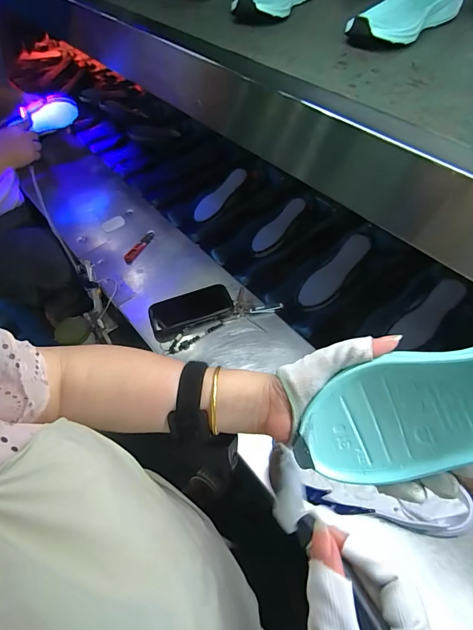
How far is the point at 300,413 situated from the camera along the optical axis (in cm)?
29.8

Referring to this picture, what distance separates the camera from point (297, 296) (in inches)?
31.98

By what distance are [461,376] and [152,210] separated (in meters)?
0.838

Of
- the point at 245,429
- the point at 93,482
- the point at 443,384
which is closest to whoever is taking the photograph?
the point at 93,482

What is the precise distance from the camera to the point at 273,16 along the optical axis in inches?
20.83

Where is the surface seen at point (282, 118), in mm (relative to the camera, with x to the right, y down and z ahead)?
(54, -233, 426)

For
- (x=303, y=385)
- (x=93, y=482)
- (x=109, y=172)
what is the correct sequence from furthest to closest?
(x=109, y=172) > (x=303, y=385) > (x=93, y=482)

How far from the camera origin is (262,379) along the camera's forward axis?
1.048 ft

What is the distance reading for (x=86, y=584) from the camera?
0.572 ft

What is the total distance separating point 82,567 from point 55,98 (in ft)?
3.492

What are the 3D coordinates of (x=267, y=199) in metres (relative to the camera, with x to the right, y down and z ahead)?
(0.088, -0.331, 1.028)

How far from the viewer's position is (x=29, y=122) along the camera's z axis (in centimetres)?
85.1

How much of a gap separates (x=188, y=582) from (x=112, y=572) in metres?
0.066

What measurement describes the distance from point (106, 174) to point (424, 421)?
1025 mm

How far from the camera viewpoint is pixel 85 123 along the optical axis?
1246mm

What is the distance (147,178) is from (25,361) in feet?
3.270

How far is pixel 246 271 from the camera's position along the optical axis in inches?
34.20

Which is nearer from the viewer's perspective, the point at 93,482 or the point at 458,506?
the point at 93,482

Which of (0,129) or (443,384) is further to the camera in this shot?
(0,129)

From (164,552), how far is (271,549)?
822mm

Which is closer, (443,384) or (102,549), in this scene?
(102,549)

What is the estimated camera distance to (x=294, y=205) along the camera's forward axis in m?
0.897

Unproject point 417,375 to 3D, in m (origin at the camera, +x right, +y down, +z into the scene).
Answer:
(0.126, 0.042, 0.263)
